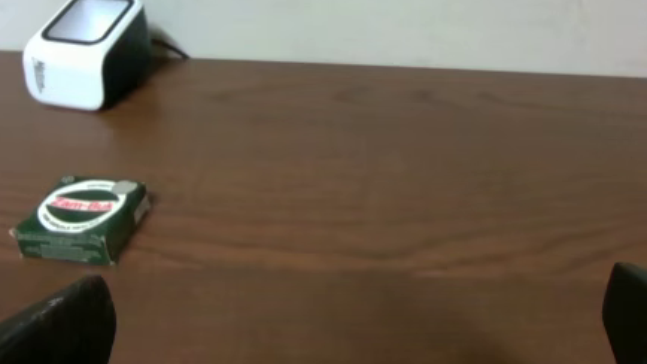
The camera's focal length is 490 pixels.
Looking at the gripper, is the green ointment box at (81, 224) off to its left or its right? left
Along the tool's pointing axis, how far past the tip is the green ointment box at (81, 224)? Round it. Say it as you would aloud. nineteen centimetres
